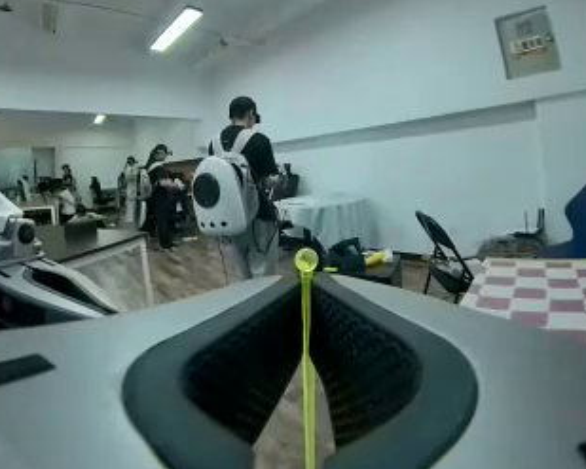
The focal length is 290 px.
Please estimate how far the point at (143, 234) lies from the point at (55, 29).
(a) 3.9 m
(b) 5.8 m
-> (a)
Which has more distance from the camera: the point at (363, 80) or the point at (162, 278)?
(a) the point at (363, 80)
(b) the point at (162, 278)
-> (b)
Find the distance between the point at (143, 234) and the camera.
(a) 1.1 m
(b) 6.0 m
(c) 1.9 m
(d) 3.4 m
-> (c)
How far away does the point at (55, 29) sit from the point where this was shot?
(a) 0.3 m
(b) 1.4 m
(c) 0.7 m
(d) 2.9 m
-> (d)
